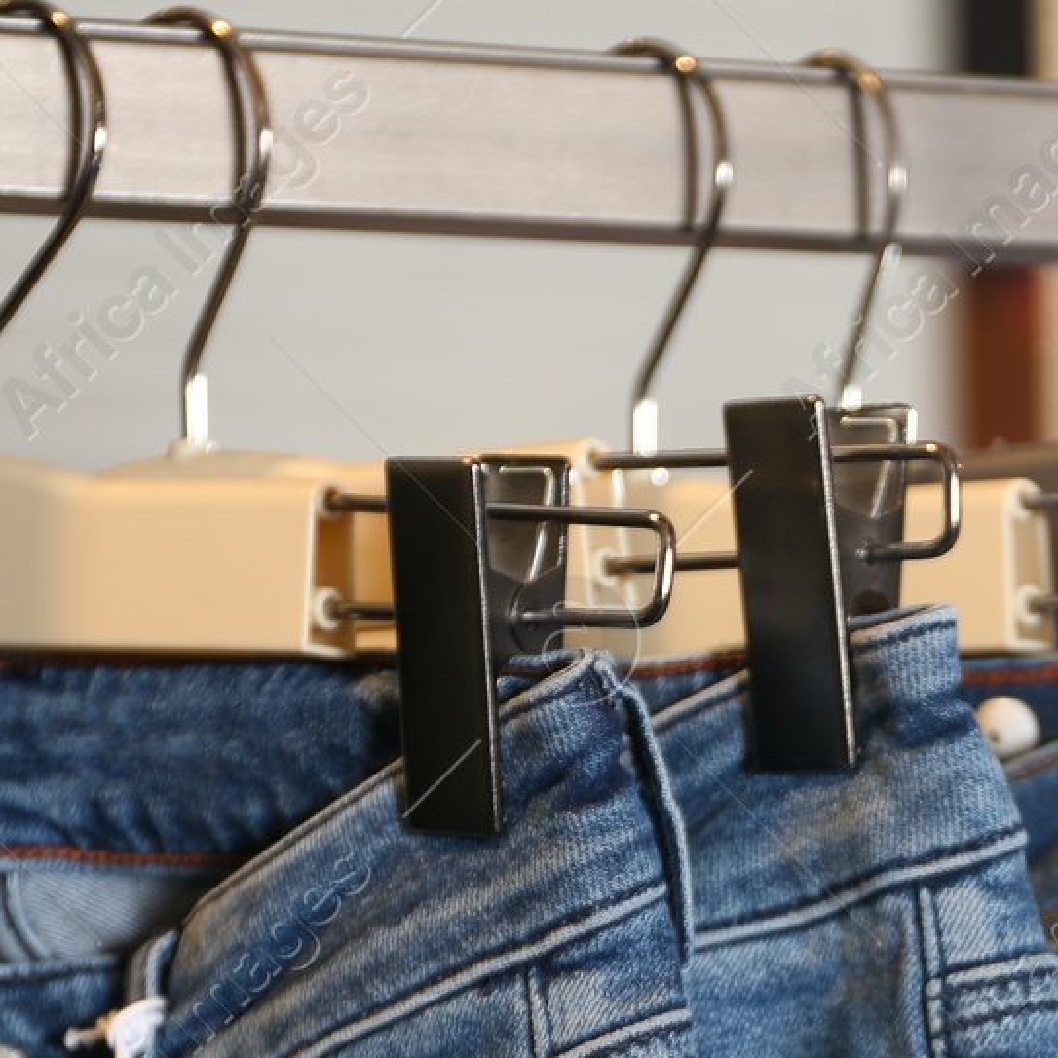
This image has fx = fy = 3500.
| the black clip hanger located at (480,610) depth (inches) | 23.5 |
